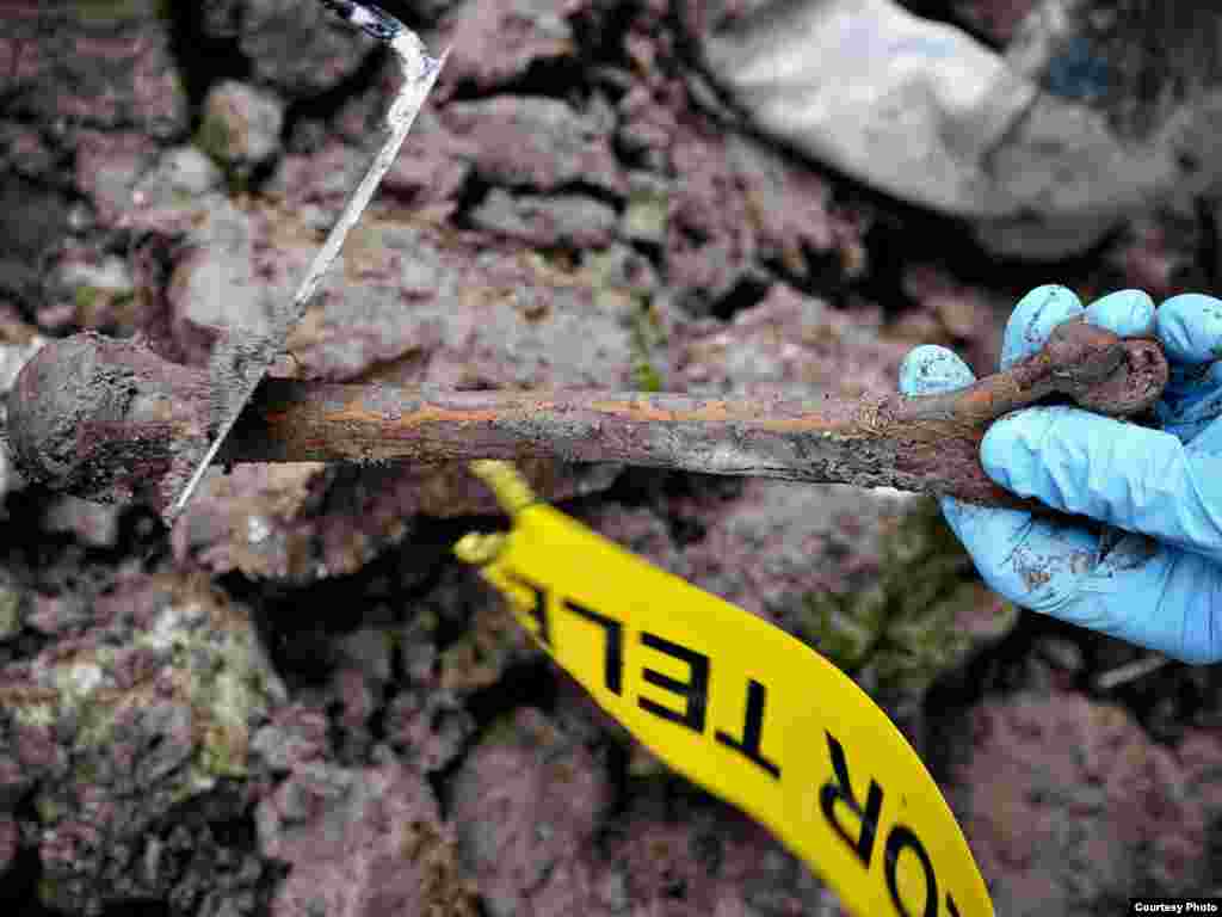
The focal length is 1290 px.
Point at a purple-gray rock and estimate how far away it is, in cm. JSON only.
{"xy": [539, 142], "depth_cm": 38.3}
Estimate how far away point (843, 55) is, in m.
0.413
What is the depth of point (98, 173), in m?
0.377
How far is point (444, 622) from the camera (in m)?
0.359
